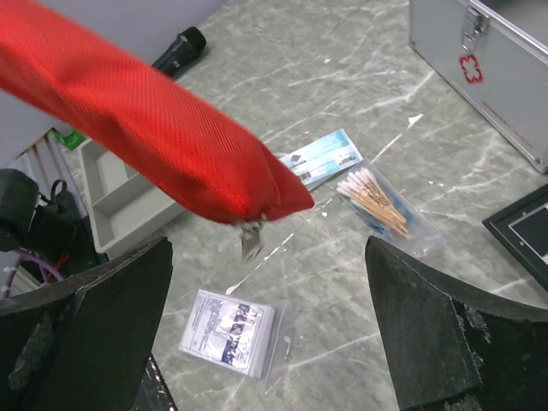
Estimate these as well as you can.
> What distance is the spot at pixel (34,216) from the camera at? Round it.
About 45 centimeters.
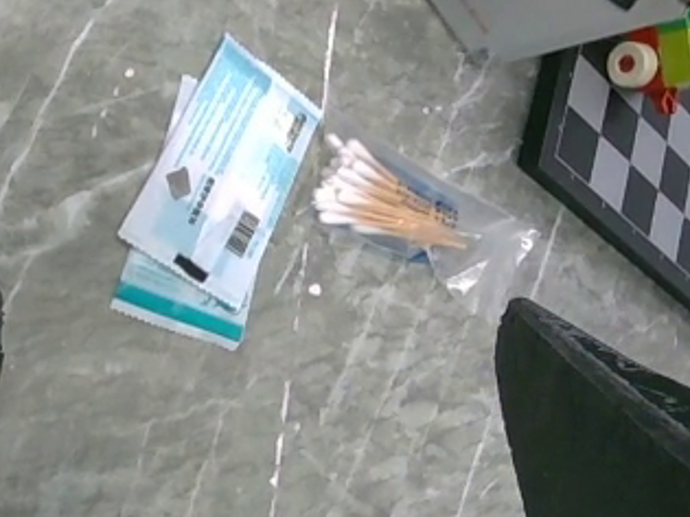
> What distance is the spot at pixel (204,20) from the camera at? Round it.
About 36 centimeters.
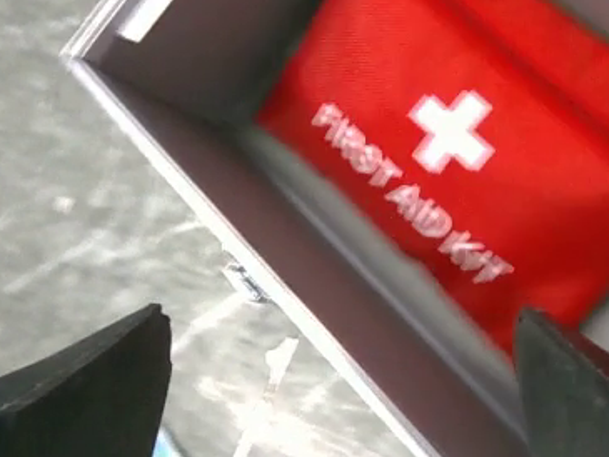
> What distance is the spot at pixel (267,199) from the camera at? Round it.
About 32 centimeters.
